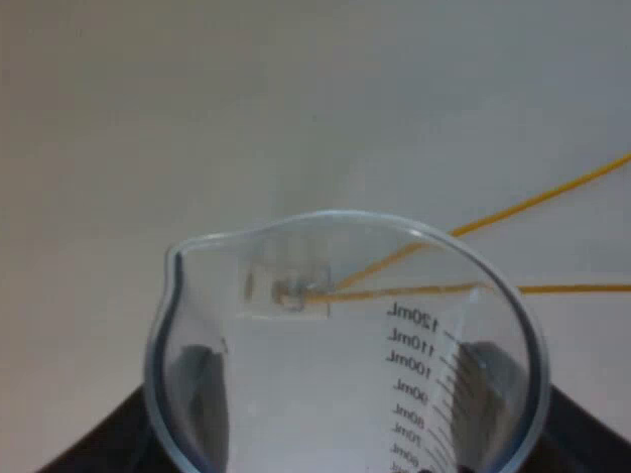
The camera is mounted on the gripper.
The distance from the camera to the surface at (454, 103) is 71 cm.
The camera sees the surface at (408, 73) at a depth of 69 cm.
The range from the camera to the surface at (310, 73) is 67 cm.
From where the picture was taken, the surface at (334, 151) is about 69 cm away.
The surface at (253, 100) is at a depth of 66 cm.
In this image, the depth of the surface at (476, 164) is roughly 72 cm.
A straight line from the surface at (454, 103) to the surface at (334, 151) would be 15 cm long.
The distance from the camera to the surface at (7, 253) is 63 cm.
